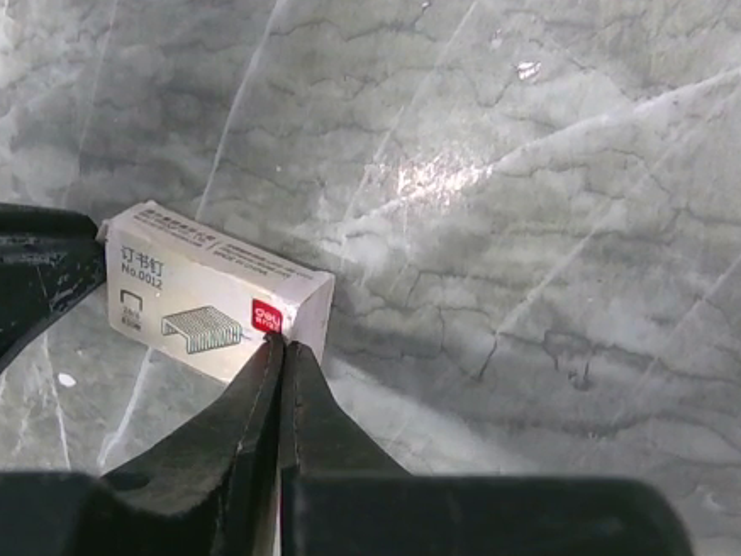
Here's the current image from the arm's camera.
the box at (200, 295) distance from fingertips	24 millimeters.
